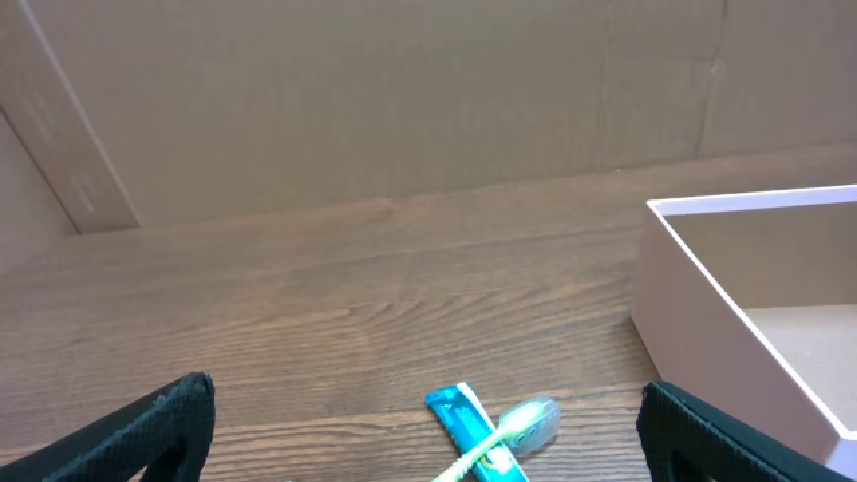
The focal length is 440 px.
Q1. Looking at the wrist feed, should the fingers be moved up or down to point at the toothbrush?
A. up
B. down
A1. B. down

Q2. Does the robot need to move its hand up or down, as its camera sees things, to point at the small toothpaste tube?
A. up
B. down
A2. B. down

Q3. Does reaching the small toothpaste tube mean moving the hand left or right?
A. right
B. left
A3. A. right

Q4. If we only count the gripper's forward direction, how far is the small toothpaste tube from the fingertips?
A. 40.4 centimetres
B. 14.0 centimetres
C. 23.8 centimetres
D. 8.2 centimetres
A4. B. 14.0 centimetres

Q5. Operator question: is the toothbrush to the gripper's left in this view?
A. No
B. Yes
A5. A. No

